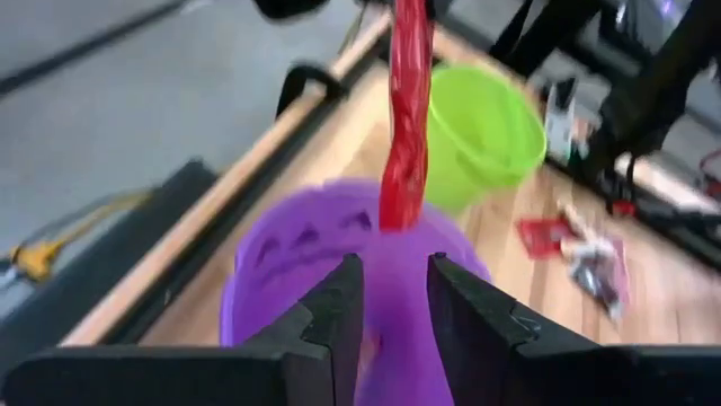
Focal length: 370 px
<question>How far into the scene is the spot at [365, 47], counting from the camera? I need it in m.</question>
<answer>0.540</answer>
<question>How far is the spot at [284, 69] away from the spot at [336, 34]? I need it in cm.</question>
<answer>45.9</answer>
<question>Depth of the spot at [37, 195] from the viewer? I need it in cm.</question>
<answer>108.2</answer>
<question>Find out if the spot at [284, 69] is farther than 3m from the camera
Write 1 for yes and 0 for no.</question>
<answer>0</answer>
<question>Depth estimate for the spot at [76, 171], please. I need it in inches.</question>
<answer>45.4</answer>
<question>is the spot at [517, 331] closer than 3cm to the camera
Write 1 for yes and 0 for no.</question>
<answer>0</answer>
